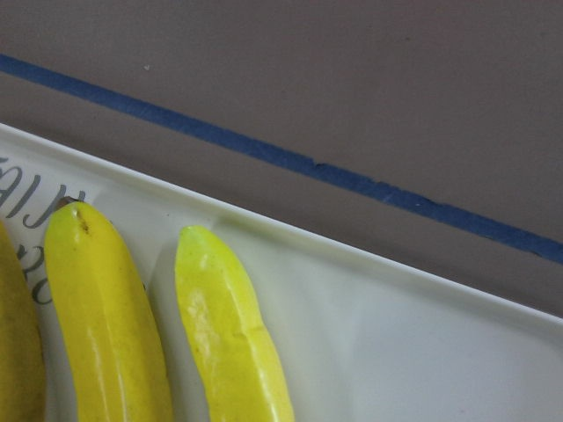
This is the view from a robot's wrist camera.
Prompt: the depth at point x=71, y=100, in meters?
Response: 0.233 m

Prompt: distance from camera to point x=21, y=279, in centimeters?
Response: 21.6 cm

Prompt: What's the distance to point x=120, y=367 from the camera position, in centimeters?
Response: 17.8 cm

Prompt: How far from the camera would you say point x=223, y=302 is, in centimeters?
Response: 18.3 cm

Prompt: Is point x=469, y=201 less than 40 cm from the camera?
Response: yes

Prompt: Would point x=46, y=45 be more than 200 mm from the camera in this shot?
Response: yes

